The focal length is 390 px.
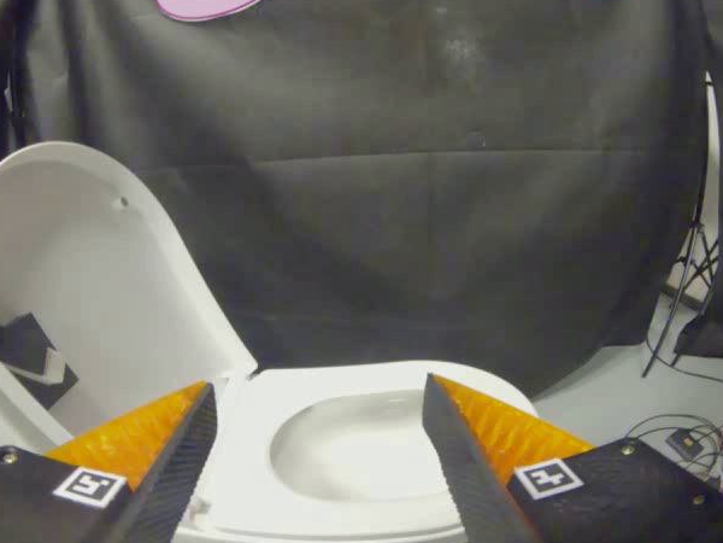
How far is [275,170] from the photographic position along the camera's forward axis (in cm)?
68.6

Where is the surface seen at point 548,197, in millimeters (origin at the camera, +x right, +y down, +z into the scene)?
(357, -151, 676)

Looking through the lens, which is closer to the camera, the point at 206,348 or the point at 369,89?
the point at 206,348

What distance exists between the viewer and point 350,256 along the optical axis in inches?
29.68

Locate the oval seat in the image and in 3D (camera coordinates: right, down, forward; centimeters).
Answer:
(264, 465), at (-10.4, 25.8, 39.5)

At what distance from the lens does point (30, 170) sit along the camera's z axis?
0.24 m

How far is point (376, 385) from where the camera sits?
1.706ft

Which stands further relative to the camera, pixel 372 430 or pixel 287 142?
pixel 287 142

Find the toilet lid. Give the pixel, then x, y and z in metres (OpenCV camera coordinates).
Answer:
(89, 272), at (-0.286, 0.007, 0.349)

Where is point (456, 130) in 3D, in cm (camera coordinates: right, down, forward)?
(17.1, -27.7, 63.9)

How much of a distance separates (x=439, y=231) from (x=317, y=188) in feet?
0.79

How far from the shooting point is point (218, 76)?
0.61 metres

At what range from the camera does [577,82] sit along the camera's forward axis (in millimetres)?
582

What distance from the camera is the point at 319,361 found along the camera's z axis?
34.84 inches

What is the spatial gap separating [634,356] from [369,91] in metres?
1.11

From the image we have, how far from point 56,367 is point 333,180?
57.1 cm

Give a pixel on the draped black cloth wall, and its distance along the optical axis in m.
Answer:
(409,187), 0.687 m

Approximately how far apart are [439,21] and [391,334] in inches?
28.05

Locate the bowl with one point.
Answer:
[360,447]

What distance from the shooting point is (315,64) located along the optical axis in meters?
0.60

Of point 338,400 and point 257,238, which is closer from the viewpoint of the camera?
point 338,400
